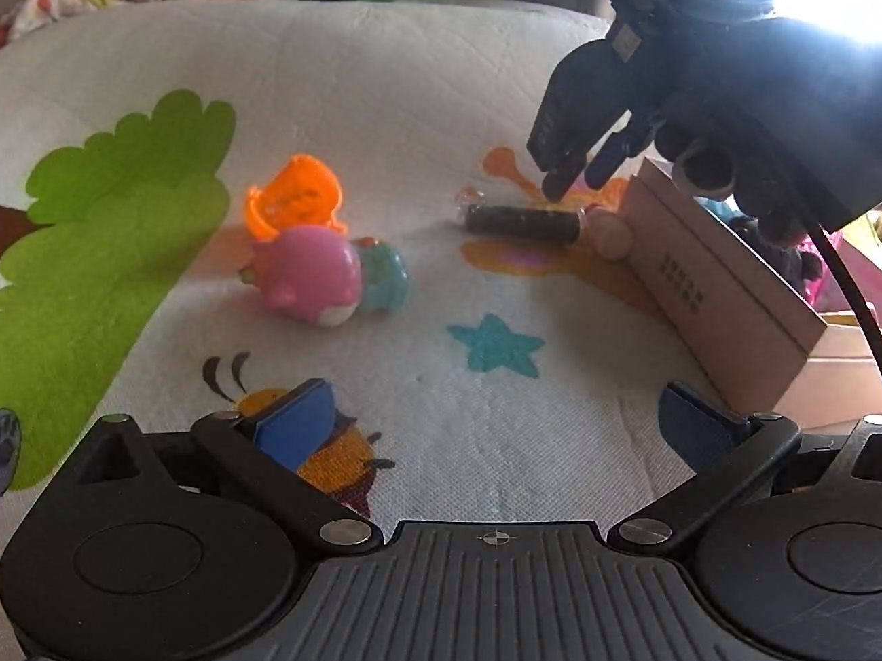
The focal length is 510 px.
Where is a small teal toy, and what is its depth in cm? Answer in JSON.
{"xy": [385, 280], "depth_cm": 21.2}
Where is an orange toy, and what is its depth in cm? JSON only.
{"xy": [306, 191], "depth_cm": 25.9}
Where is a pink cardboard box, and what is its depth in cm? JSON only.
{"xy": [762, 345], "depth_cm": 22.0}
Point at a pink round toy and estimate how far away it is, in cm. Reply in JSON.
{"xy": [306, 274], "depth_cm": 19.0}
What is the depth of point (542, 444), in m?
0.187
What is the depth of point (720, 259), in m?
0.259
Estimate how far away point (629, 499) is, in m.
0.172
